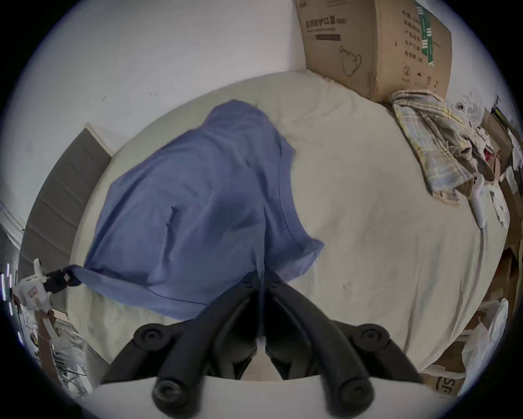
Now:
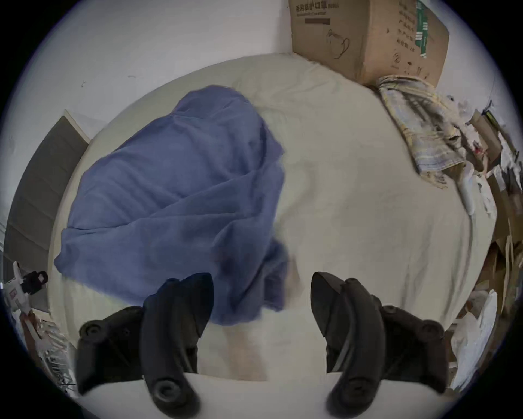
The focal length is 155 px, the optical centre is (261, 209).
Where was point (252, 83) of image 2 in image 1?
[272, 104]
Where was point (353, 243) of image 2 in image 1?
[366, 264]
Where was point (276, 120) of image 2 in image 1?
[297, 146]
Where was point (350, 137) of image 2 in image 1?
[366, 160]
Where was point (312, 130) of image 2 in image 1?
[331, 155]
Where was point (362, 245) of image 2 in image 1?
[374, 266]
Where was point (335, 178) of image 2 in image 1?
[351, 203]
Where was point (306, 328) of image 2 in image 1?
hidden
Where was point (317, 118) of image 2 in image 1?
[335, 142]
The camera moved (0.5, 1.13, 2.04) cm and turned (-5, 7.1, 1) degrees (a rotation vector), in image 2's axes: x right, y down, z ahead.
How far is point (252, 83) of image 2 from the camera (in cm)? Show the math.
Match in image 1: (272, 104)
Lens distortion: too large to triangulate
Depth: about 31.6 cm
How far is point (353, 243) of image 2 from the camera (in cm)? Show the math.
Match in image 1: (366, 264)
Lens distortion: too large to triangulate
Depth: about 13.6 cm
